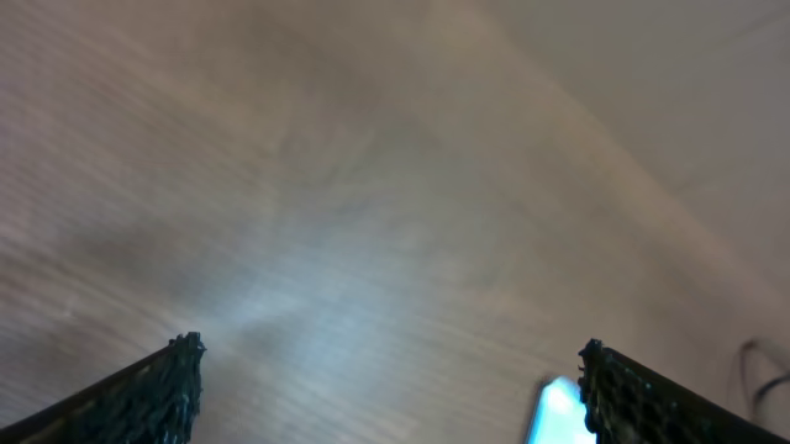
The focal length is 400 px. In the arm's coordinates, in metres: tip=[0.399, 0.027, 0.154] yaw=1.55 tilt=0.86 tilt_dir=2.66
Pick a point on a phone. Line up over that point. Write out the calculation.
Phone: pixel (559, 412)
Spot straight below the gripper: (265, 349)
Gap right in the image ≈ 0.221 m
Gap up in the image ≈ -0.045 m
Image right, in the arm's axes = (cos(yaw), sin(yaw)) = (cos(1.55), sin(1.55)) = (0.021, 1.000)
Image up, in the arm's axes = (-sin(yaw), cos(yaw)) = (-1.000, 0.021)
Move = gap right * image right + gap up * image up = 0.221 * (0.021, 1.000) + (-0.045) * (-1.000, 0.021) = (0.050, 0.220) m
Target = tip + move = (0.399, 0.027) + (0.050, 0.220) = (0.449, 0.247) m
Distance to move = sqrt(0.050^2 + 0.220^2) = 0.226 m
Lined up before the move (within 0.02 m)? 0.226 >= 0.02, so no
